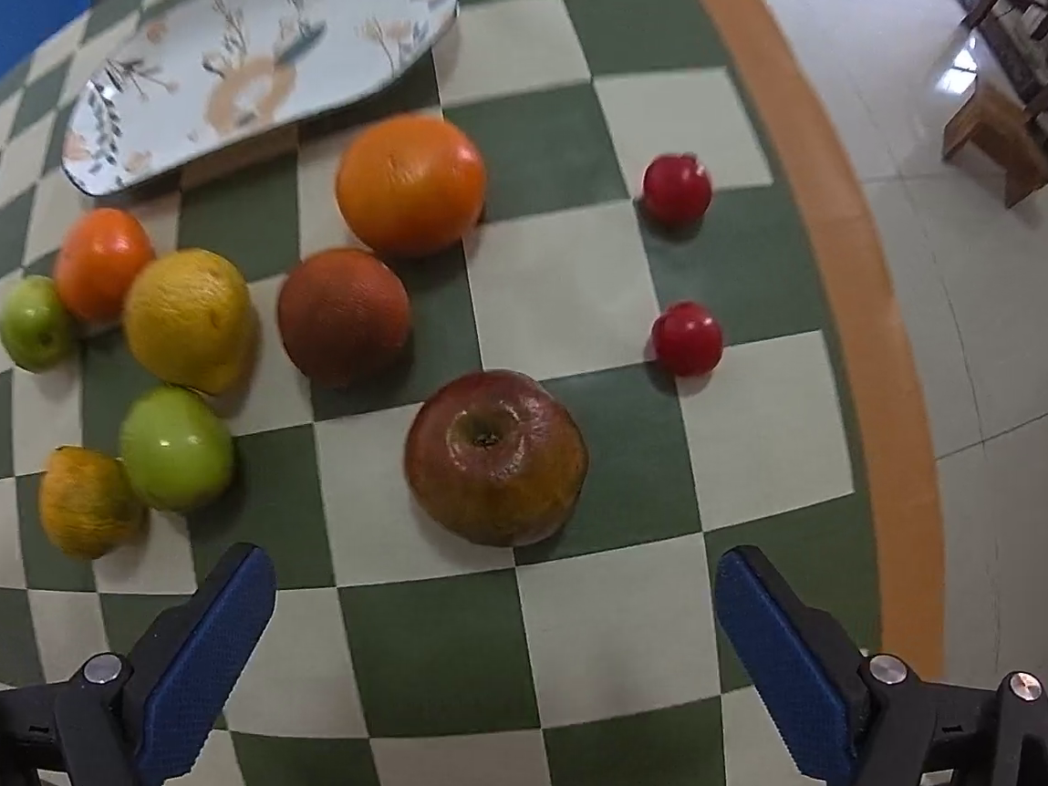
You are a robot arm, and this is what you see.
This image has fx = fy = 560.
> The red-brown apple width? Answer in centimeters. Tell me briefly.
6.1 cm
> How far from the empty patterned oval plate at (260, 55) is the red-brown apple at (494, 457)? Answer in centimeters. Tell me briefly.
Around 28.5 cm, point to point.
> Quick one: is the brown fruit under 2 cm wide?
No.
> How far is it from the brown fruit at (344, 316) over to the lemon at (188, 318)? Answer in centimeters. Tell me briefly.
Roughly 6.9 cm.
